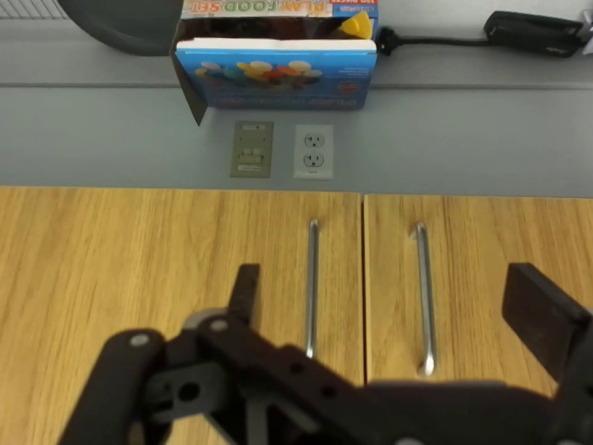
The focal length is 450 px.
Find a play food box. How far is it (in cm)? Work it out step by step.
Position in the image: (269, 53)
Edge pixels: (173, 61), (375, 61)
Size in pixels = 375 - 173 = 202 px
Actual size ≈ 29.4 cm
Depth = focal length * actual size / size in pixels = 450 * 29.4 / 202 = 65.5 cm
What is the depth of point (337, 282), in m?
0.343
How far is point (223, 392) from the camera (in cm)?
11.6
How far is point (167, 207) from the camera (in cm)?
37.6
